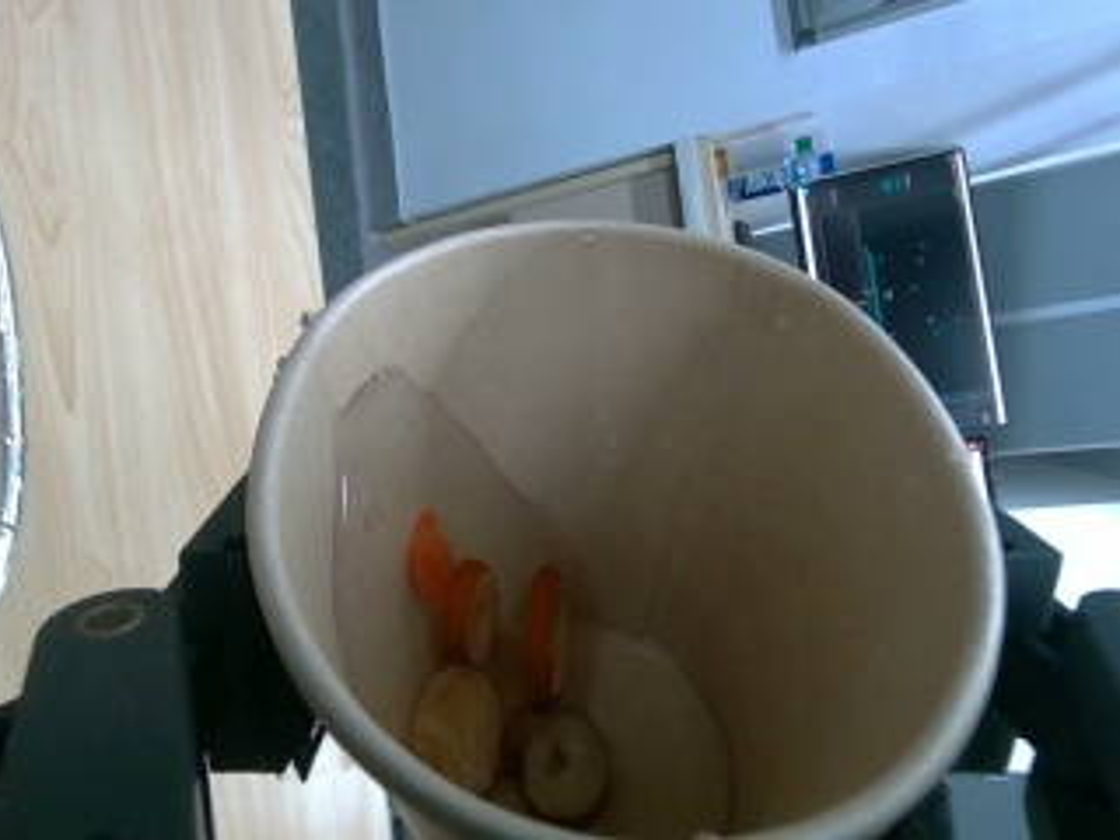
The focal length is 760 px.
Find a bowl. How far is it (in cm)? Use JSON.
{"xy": [659, 428], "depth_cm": 11.8}
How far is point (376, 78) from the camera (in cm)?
164.4
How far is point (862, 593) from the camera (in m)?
0.09
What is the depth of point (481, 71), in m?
1.55
